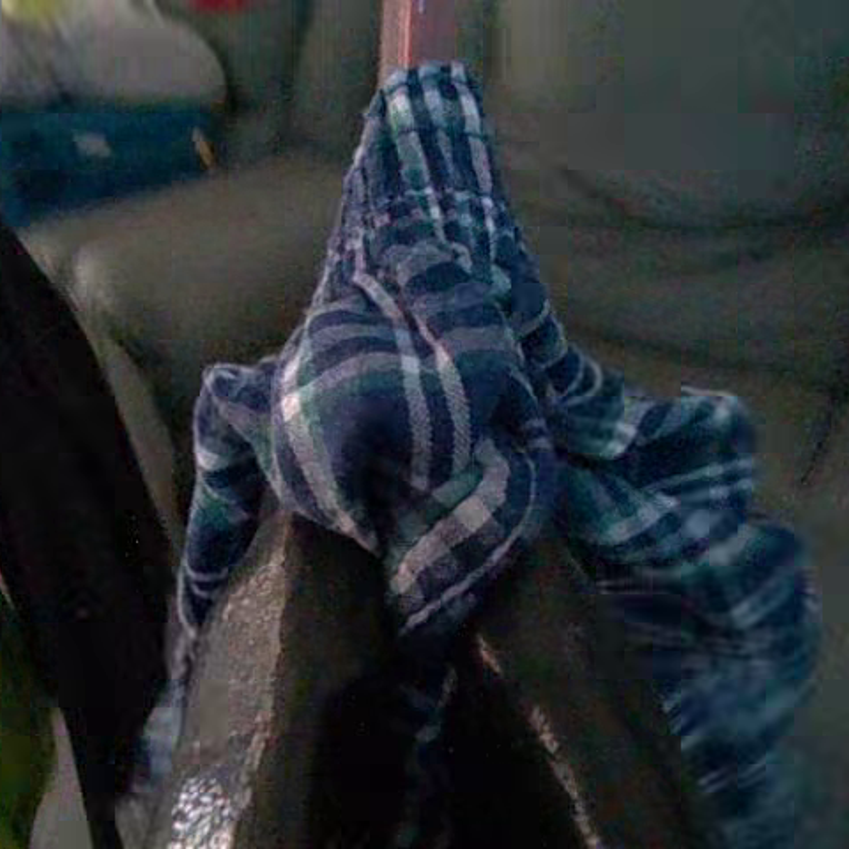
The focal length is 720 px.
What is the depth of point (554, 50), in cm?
87.5
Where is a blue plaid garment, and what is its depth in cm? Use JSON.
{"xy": [430, 420], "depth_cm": 6.2}
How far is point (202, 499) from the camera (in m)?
0.09
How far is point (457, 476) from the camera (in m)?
0.06
